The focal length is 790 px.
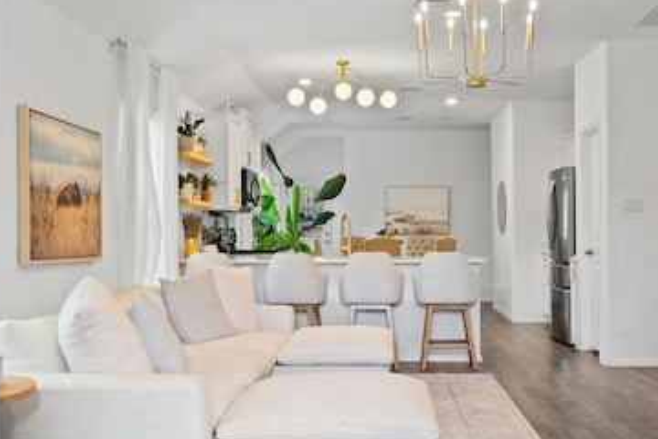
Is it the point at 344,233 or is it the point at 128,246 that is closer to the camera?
the point at 128,246

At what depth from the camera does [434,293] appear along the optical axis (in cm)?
606

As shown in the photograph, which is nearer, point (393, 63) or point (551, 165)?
point (393, 63)

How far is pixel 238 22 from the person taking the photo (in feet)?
18.7

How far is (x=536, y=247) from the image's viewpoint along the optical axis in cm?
903

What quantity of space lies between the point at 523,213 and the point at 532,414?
469cm

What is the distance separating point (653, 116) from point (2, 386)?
209 inches

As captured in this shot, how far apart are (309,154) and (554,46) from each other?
5.87 m

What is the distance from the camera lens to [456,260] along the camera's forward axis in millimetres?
6028

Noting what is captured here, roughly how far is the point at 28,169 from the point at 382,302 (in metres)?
3.07

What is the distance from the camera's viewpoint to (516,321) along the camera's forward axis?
29.8 feet

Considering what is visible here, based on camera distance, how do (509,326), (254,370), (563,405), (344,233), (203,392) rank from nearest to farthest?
(203,392)
(254,370)
(563,405)
(509,326)
(344,233)

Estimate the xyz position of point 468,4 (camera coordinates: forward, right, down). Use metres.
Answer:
(5.15, 0.91, -1.40)

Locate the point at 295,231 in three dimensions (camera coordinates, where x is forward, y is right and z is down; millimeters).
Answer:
(7589, -320, 116)

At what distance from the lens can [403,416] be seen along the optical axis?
299 centimetres

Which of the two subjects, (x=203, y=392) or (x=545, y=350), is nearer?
(x=203, y=392)

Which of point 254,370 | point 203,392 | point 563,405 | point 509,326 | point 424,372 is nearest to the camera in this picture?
point 203,392

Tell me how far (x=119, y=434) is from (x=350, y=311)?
3.89 metres

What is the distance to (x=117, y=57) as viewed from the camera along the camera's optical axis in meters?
5.08

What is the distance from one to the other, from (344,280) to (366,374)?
8.42ft

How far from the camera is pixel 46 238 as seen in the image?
4045 millimetres

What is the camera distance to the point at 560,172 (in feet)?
24.3

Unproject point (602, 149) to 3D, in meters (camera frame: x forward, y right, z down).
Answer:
(6.34, 2.21, -0.57)
